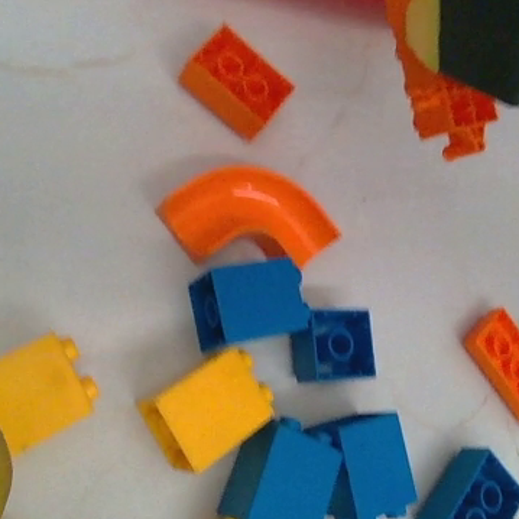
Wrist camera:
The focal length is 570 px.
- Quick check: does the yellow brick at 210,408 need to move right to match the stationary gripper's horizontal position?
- yes
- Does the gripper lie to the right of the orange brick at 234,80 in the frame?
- yes
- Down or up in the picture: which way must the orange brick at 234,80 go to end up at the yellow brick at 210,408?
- down
